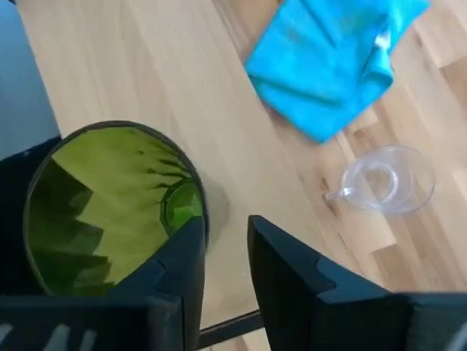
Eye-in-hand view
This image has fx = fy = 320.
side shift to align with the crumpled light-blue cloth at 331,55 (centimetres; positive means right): 16
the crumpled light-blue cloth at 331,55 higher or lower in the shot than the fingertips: higher
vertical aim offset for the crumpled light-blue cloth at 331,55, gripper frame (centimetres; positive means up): 6
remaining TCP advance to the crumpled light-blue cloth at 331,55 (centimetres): 34
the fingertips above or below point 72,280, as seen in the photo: above
